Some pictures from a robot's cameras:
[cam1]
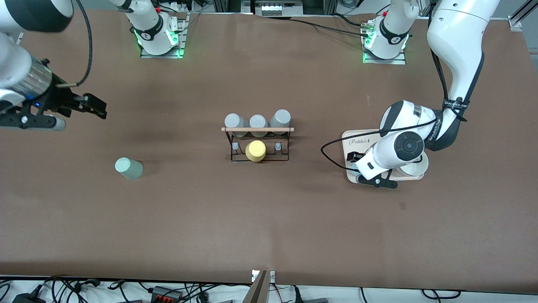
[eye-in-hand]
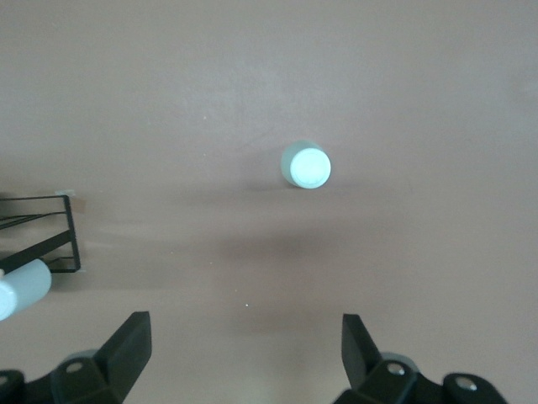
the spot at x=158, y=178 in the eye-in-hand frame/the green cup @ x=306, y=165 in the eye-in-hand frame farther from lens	spot at x=158, y=178 in the eye-in-hand frame
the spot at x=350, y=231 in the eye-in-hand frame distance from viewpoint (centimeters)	55.2
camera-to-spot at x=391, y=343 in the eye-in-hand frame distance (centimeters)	59.7
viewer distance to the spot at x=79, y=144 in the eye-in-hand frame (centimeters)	51.4
